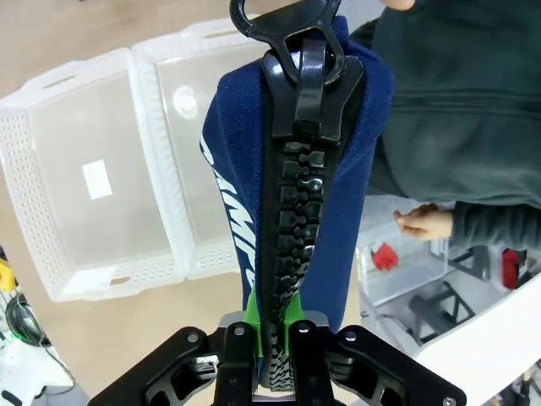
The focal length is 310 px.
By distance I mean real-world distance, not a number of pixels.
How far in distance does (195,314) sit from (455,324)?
5.280 ft

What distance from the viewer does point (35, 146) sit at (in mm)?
343

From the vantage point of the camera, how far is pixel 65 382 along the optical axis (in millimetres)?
607

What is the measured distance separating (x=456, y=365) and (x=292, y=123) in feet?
2.95

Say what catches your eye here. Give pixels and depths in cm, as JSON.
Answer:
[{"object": "chunky glossy black plastic zip", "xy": [296, 194], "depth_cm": 8.9}]

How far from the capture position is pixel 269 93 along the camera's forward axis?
0.09 metres

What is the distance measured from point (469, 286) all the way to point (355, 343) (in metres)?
1.98

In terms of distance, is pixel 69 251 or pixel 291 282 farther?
pixel 69 251

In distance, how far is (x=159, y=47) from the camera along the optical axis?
294 mm

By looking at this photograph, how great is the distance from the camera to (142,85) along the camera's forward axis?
29.5cm

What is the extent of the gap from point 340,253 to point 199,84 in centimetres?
32.3

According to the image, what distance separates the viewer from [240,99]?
3.56 inches

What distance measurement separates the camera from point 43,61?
12.12 inches

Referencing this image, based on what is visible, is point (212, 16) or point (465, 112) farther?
point (212, 16)

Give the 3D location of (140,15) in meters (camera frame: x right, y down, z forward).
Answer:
(-0.176, -0.255, 0.321)

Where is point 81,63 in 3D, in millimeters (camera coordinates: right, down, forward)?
(-213, -161, 265)

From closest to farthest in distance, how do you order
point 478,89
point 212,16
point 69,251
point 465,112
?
1. point 478,89
2. point 465,112
3. point 212,16
4. point 69,251

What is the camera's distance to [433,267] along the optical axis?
1557mm
